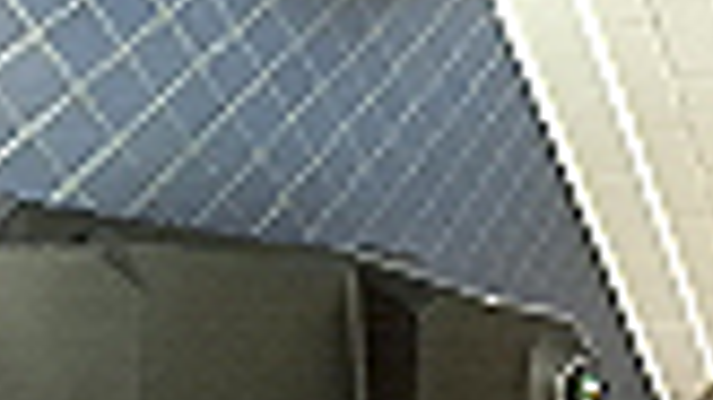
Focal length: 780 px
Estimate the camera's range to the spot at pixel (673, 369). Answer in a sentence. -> I'd say 131 centimetres.
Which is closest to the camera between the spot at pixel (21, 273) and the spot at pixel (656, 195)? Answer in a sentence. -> Pretty sure it's the spot at pixel (21, 273).
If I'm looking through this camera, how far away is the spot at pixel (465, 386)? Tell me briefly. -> About 55 centimetres from the camera.
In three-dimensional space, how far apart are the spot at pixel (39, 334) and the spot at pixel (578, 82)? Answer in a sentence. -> They're about 84 centimetres apart.
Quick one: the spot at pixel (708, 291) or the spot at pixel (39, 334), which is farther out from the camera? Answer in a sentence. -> That's the spot at pixel (708, 291).
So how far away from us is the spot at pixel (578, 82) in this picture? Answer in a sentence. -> The camera is 102 centimetres from the spot at pixel (578, 82).
